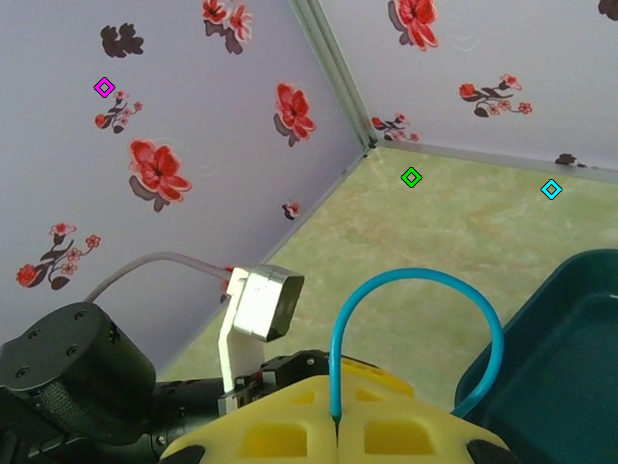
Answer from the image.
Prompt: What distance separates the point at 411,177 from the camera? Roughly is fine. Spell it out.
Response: seventy-four centimetres

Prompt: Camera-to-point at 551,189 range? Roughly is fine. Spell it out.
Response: fifty-eight centimetres

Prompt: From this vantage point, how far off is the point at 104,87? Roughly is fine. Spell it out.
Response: sixty centimetres

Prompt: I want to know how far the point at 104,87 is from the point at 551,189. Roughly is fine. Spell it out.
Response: sixty-four centimetres

